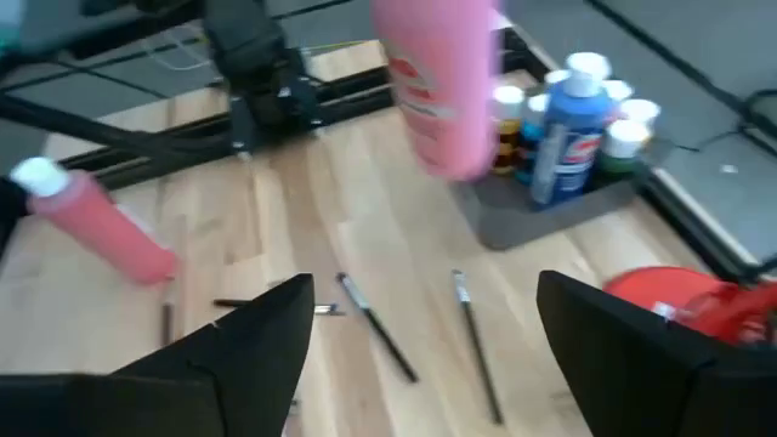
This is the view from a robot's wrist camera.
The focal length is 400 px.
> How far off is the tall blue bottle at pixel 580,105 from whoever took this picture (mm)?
313 mm.
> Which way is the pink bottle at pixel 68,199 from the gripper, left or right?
Left.
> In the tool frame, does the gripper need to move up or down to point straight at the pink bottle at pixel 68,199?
Down.
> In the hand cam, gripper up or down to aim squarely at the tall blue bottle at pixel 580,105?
Up.
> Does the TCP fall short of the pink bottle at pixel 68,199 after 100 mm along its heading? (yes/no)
Yes.
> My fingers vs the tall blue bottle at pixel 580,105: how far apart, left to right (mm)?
Right by 136 mm.
